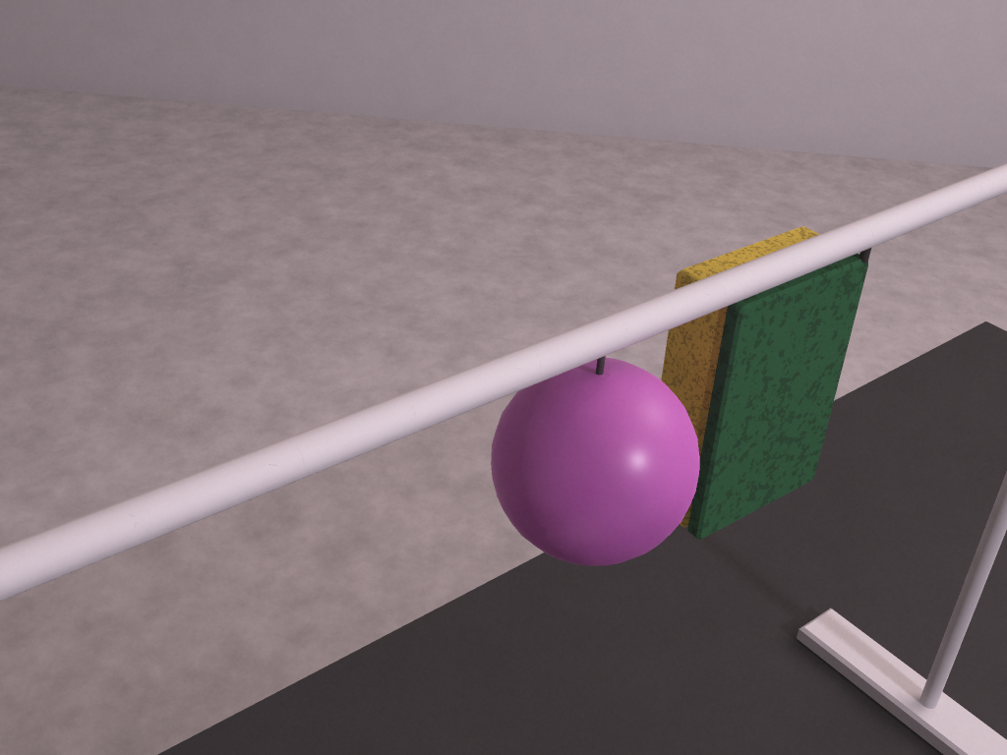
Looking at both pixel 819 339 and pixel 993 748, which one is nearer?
pixel 819 339

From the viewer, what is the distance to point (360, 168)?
8.857ft

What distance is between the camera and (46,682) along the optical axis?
1.39 metres

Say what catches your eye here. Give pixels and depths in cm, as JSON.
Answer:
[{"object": "ball", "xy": [596, 463], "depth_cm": 28.0}]

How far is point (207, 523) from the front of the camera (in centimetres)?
163.8

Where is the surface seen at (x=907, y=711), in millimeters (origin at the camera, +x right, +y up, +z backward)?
(225, -186, -627)

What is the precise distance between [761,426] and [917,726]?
35.0 cm

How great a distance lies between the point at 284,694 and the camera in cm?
62.9

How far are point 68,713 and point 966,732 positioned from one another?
1087mm

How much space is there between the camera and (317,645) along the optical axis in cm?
145.6

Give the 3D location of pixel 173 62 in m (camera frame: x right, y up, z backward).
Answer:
(-0.864, 0.826, -2.951)

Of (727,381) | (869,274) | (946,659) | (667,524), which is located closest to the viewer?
(667,524)

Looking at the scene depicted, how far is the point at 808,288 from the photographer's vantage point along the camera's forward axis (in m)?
0.34

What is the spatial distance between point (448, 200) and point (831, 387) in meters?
2.25

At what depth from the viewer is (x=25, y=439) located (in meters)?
1.78

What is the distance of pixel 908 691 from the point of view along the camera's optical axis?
63.7 centimetres

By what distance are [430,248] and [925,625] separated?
1.78m

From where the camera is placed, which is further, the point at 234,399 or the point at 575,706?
the point at 234,399
